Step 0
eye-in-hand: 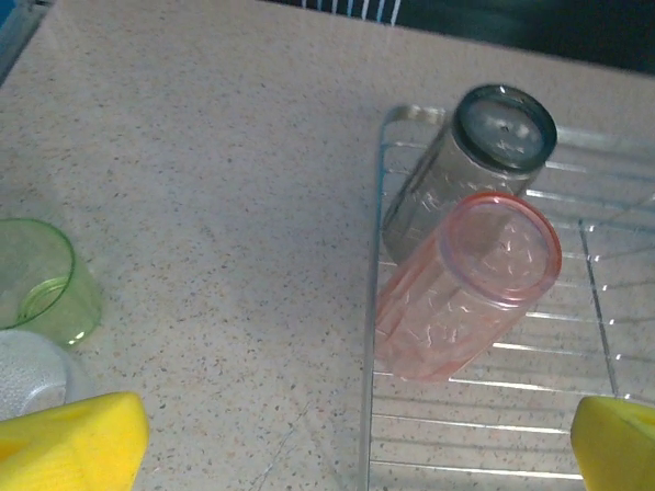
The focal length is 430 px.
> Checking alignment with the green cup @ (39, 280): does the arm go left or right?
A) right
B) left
B)
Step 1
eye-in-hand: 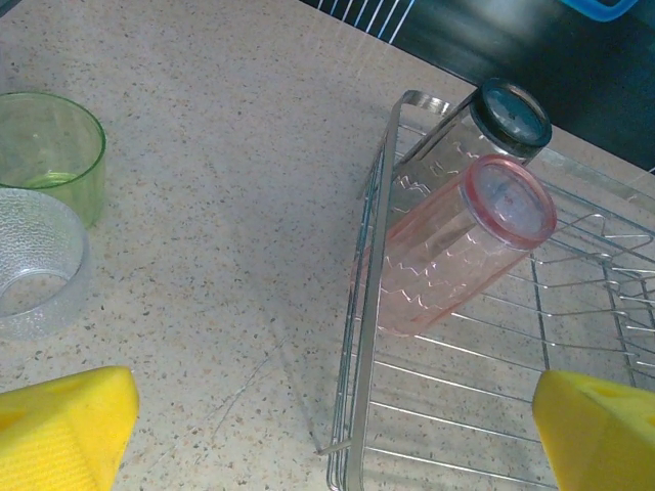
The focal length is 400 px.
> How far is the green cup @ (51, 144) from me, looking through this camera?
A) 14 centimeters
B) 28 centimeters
B)
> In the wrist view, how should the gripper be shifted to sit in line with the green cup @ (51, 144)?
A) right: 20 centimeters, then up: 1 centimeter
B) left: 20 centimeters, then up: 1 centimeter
B)
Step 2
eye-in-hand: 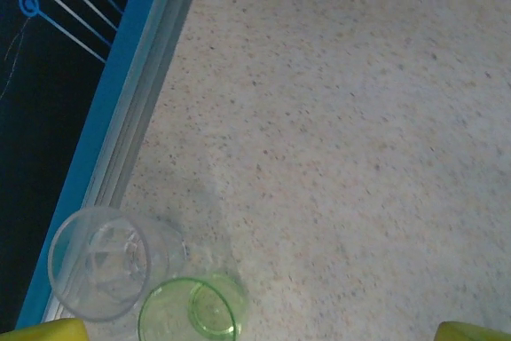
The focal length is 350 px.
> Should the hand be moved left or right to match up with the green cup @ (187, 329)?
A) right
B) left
B)
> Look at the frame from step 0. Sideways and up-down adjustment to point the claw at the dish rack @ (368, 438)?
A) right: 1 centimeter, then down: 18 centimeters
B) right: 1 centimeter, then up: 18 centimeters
A)
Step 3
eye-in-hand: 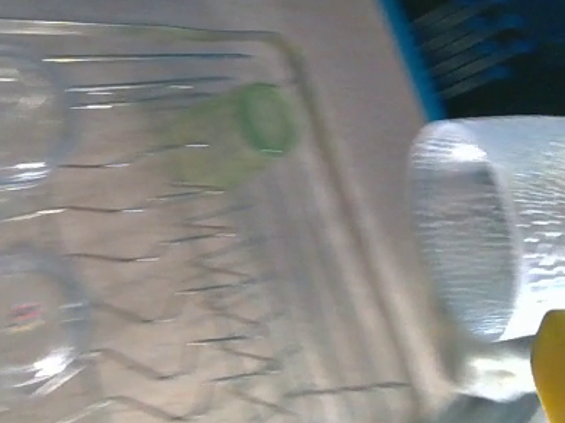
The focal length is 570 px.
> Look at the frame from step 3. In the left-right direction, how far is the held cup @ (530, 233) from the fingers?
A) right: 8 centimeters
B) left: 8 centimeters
A)
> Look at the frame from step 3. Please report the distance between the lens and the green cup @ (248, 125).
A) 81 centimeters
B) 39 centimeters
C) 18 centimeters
B)
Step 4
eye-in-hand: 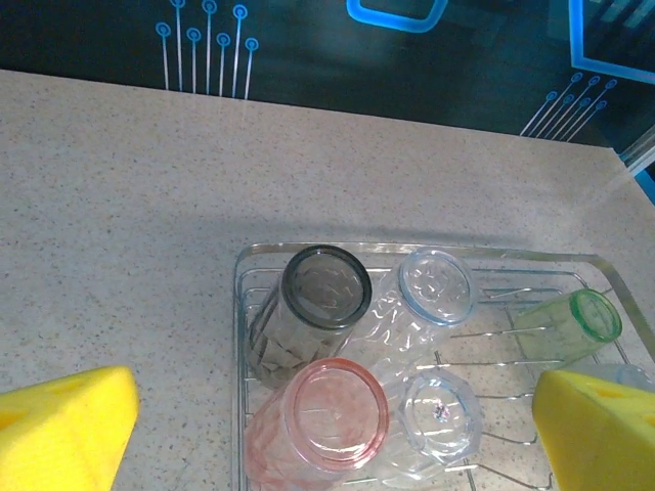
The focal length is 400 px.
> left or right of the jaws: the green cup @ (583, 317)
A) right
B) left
A)
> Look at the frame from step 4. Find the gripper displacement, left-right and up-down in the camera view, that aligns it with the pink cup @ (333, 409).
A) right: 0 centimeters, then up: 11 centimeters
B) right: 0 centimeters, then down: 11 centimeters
B)
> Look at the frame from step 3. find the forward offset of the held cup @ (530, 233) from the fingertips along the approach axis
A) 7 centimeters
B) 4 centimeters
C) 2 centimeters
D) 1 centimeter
A)
